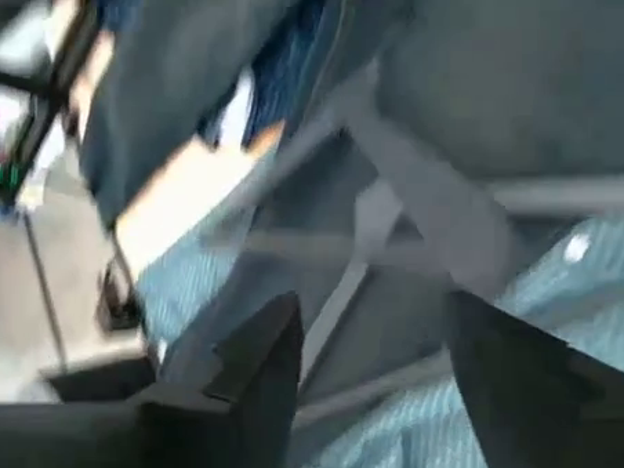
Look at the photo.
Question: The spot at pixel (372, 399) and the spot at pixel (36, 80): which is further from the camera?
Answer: The spot at pixel (36, 80)

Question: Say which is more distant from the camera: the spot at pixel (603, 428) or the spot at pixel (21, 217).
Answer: The spot at pixel (21, 217)

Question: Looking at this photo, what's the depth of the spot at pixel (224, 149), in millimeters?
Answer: 519 millimeters

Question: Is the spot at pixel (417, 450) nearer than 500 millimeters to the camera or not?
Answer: Yes

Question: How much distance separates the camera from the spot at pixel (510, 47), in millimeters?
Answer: 302 millimeters

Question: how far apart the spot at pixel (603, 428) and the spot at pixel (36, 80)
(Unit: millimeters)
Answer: 892 millimeters

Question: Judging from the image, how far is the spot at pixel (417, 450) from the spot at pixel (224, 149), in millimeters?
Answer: 367 millimeters

